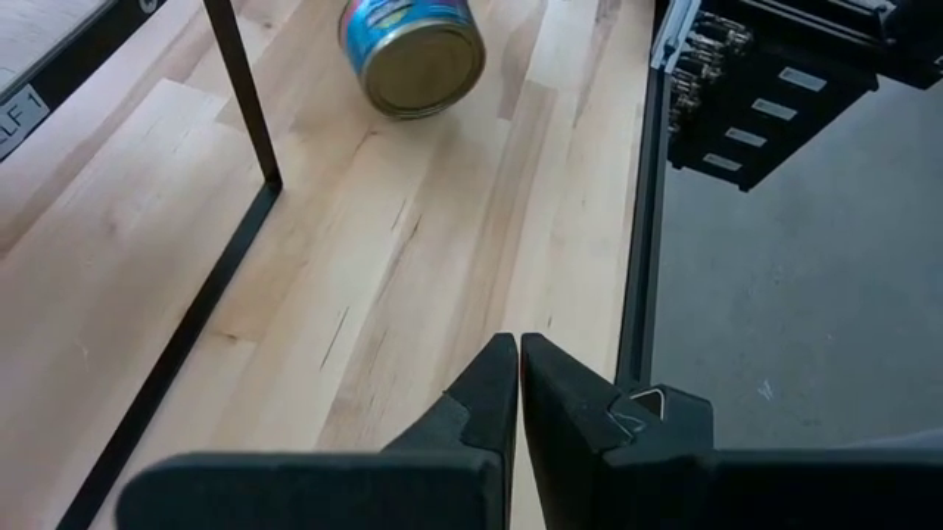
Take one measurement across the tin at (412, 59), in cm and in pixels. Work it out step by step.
Actual size ≈ 7.8 cm
Endpoints: (349, 59), (484, 59)
Size in pixels = 484 - 349 = 135 px
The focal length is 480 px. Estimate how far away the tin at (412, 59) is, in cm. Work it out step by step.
Distance from the camera = focal length * actual size / size in pixels = 480 * 7.8 / 135 = 27.7 cm
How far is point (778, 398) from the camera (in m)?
1.198
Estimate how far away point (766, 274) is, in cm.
136.8
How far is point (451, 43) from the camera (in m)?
0.270
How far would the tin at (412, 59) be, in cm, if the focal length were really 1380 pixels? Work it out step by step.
Distance from the camera = focal length * actual size / size in pixels = 1380 * 7.8 / 135 = 79.7 cm
